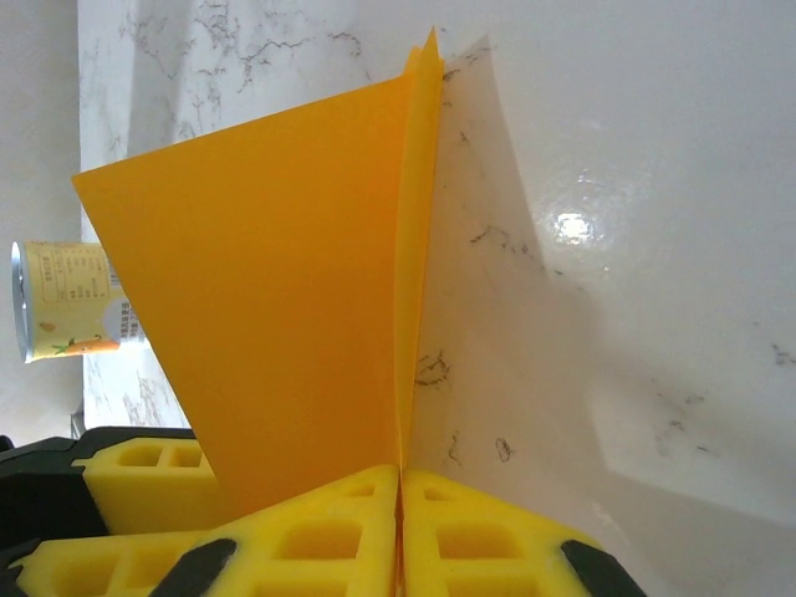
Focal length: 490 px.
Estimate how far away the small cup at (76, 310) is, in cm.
30.0
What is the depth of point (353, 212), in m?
0.109
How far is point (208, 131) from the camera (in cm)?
21.9
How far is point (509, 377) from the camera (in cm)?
10.7
